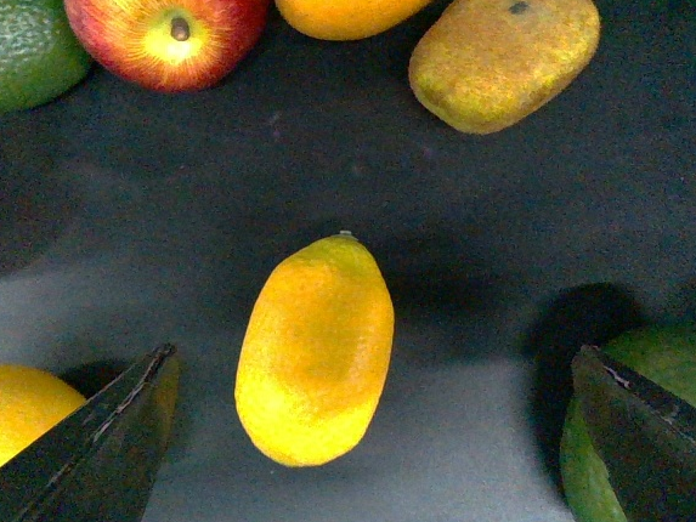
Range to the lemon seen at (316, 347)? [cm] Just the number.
15.6

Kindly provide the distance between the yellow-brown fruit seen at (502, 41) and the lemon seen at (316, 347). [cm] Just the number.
12.8

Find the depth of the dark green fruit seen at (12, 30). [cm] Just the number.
19.4

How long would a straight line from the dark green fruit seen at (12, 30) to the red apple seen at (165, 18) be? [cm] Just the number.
7.4

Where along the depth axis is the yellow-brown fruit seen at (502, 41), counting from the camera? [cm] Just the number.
17.5

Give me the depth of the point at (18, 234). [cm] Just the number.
22.2

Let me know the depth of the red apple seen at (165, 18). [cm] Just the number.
17.5

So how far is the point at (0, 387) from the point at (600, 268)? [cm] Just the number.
23.3

